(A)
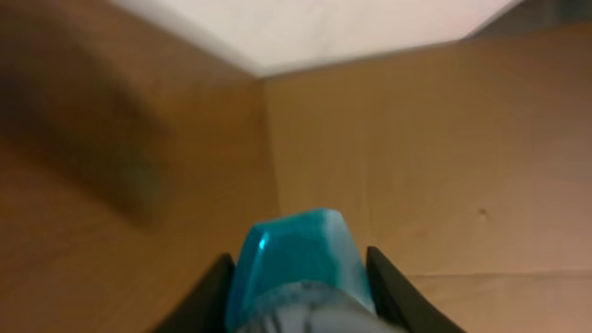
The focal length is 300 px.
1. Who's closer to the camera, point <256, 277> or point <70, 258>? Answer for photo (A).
That would be point <256, 277>.
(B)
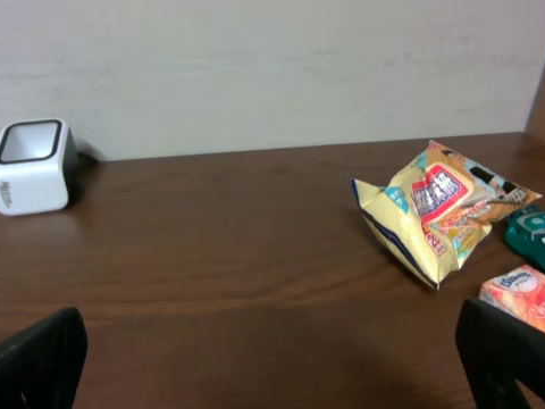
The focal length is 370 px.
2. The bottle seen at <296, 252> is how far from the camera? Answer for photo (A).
It's about 0.083 m away.
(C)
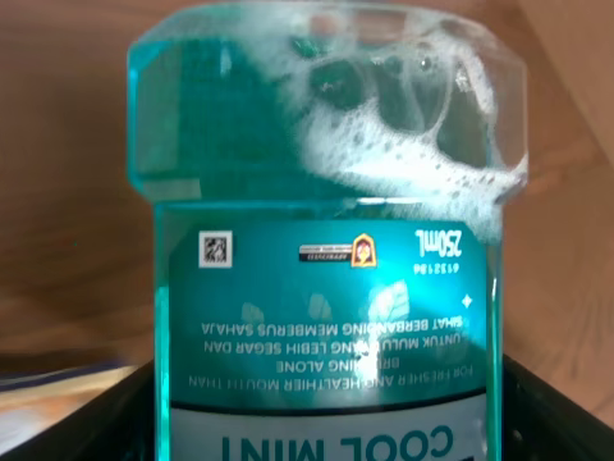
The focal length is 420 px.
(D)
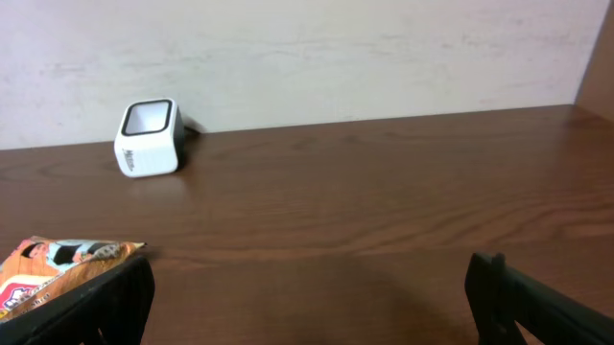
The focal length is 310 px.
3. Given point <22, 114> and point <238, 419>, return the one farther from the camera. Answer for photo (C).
Point <22, 114> lies farther out.
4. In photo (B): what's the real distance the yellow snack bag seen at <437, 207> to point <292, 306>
Looks like 0.192 m.
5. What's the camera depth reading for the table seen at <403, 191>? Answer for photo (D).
Estimated at 0.399 m.
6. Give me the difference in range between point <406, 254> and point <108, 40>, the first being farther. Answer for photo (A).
Roughly 0.311 m farther from the camera.
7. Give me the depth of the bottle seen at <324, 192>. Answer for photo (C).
Depth: 0.067 m.
